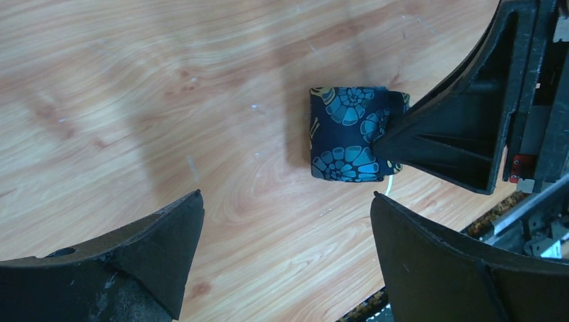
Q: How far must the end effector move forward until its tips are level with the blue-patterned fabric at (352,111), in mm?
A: Approximately 81 millimeters.
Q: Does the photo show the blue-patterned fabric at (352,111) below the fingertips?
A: No.
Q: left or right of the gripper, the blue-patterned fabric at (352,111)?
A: Right.
